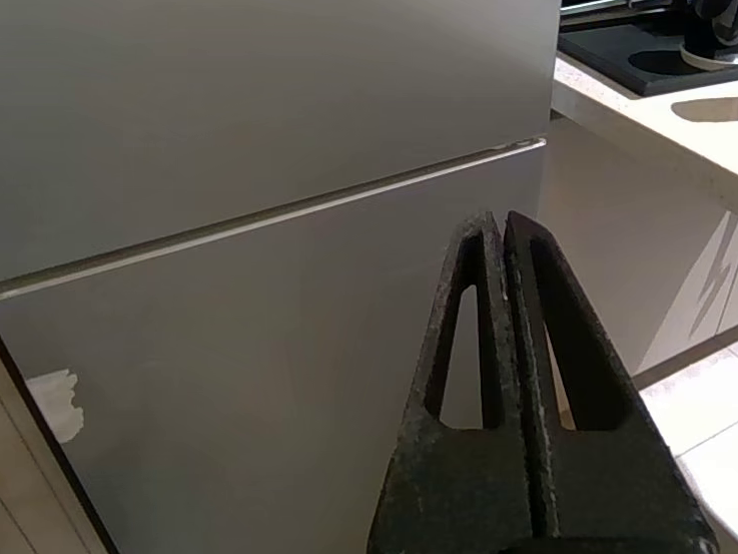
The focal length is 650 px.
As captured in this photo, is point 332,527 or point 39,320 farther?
point 332,527

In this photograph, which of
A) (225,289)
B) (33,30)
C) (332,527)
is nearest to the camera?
(33,30)

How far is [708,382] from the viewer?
140.0cm

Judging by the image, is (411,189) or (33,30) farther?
(411,189)

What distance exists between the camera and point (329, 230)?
71.7cm

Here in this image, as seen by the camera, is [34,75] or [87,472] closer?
[34,75]

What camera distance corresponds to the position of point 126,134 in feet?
1.892

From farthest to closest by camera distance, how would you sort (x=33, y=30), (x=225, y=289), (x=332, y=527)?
(x=332, y=527) > (x=225, y=289) > (x=33, y=30)

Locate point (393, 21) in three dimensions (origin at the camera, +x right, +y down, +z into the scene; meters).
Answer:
(0.023, -0.245, 0.614)

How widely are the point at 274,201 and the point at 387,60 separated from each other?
0.590 feet

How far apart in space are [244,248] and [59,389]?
22.7 cm

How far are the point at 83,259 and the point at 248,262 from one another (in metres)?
0.152

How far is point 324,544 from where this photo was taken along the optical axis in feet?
3.385

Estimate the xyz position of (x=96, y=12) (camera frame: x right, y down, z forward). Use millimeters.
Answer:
(-207, -203, 516)

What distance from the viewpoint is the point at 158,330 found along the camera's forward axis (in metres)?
0.694

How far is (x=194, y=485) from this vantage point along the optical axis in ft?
2.754

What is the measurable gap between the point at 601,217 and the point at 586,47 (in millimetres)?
284

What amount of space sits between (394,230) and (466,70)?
0.647ft

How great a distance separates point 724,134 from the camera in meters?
0.650

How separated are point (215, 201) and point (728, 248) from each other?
104.6cm

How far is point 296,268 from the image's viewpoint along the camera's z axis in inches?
28.57

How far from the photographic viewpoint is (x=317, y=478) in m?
0.937

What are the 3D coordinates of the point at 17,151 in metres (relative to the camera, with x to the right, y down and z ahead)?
(-0.279, -0.101, 0.550)
